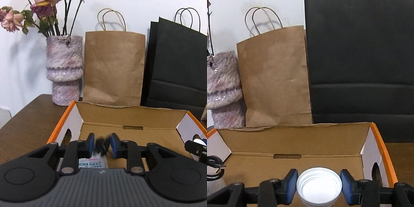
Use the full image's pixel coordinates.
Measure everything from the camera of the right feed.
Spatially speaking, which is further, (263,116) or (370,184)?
(263,116)

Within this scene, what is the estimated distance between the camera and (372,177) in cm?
20.1

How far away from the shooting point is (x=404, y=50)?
274 mm

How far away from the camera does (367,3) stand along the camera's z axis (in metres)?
0.270

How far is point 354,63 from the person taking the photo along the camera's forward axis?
1.016 feet

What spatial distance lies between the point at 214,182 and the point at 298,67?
29.3 centimetres

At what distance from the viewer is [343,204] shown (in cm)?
19.3

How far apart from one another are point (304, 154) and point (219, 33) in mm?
472

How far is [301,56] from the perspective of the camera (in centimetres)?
38.6

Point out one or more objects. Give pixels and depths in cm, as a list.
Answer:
- vase (220, 95): 40.5 cm

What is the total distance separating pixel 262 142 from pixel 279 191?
0.811 ft

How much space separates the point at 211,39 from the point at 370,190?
0.610m

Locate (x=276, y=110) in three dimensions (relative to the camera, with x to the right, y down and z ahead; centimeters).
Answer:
(-8.6, 1.5, 41.8)

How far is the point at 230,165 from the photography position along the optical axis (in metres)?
0.304

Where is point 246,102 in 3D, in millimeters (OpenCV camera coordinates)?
(-184, -7, 466)

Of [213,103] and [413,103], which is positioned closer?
[413,103]

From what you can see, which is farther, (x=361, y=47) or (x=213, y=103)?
(x=213, y=103)

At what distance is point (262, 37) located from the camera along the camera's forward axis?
0.396 metres
